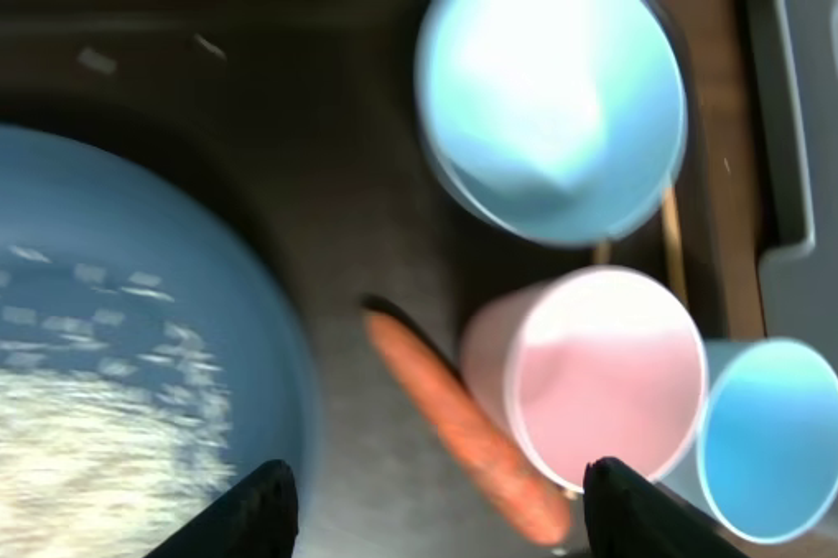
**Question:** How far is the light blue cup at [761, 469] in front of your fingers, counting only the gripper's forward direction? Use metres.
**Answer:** 0.100 m

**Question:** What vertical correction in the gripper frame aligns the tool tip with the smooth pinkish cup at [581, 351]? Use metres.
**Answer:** 0.055 m down

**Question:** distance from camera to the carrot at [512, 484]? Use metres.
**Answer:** 0.232 m

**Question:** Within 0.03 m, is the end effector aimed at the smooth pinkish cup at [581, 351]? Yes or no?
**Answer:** No

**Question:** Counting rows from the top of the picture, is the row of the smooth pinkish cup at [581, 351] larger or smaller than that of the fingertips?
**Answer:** Smaller

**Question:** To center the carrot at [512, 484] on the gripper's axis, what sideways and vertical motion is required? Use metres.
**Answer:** 0.031 m right, 0.103 m down

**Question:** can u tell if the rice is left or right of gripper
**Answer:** Left

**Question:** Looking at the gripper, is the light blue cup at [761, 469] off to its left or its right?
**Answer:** Right

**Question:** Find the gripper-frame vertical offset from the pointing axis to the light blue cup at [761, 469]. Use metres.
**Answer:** 0.093 m down

